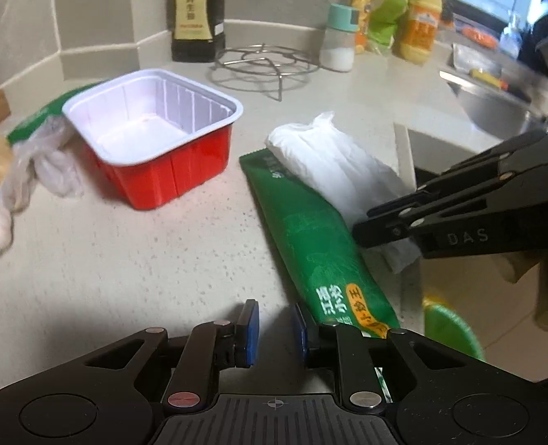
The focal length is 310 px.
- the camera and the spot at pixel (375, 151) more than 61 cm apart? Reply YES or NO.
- NO.
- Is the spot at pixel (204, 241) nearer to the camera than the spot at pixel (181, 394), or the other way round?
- The spot at pixel (181, 394).
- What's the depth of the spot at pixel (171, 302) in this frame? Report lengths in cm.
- ~17 cm.
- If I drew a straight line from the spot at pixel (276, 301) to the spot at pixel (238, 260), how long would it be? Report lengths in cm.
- ~4 cm.
